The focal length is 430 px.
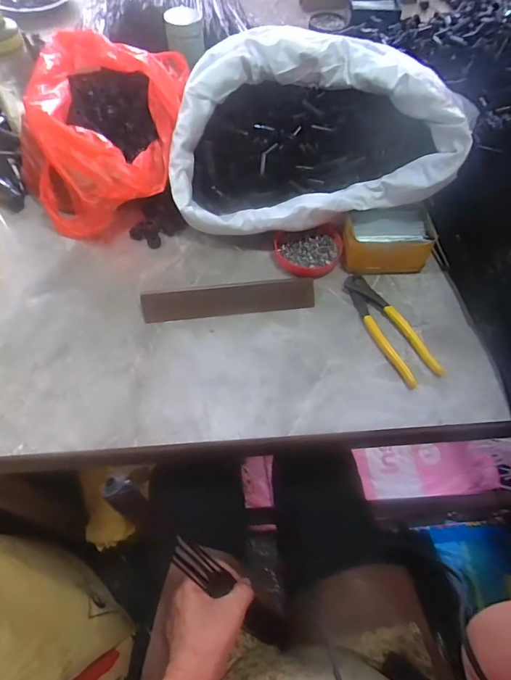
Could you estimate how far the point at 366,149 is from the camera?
0.588 metres

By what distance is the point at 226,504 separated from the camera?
1.105 meters

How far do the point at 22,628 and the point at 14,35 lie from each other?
2.876ft

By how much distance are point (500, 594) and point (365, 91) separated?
1.194 metres

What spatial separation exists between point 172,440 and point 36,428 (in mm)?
149

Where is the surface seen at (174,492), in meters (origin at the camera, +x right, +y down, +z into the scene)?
(-0.207, 0.390, 1.099)

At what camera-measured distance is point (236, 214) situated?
583 millimetres

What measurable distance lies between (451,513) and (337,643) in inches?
32.10

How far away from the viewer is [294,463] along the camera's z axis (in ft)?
2.259

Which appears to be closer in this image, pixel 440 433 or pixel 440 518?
pixel 440 433

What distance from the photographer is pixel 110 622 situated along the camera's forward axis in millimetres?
821

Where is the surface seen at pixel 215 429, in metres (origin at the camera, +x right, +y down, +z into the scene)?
(-0.044, 0.098, 0.471)

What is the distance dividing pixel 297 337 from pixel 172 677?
0.367m

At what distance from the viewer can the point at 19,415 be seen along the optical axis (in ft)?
1.561

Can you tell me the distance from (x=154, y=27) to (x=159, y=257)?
580 mm

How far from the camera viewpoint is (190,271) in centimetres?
59.5

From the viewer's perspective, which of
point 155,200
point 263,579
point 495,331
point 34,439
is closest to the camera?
point 34,439

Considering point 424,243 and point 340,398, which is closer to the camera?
point 340,398

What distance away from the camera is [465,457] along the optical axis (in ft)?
3.795

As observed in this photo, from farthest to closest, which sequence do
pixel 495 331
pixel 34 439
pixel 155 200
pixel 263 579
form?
pixel 263 579 → pixel 155 200 → pixel 495 331 → pixel 34 439

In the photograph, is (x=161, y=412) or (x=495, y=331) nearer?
(x=161, y=412)

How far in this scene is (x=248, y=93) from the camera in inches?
25.37

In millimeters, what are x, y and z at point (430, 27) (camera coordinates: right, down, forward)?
(314, -564, 775)
